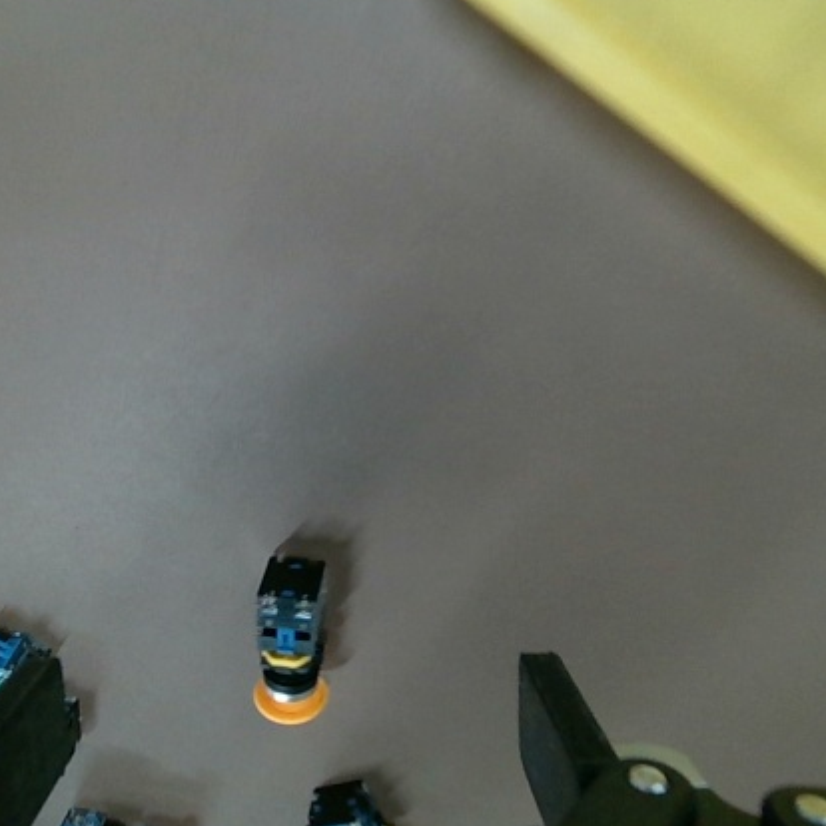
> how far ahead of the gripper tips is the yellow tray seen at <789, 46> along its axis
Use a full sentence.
The gripper's remaining advance to be level with the yellow tray seen at <789, 46> is 132 mm.
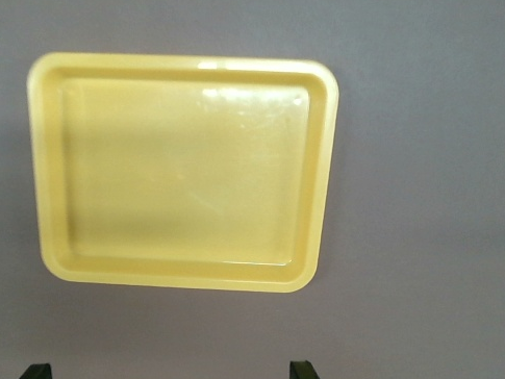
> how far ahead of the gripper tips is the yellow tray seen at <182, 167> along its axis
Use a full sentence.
The gripper's remaining advance to be level with the yellow tray seen at <182, 167> is 327 mm.
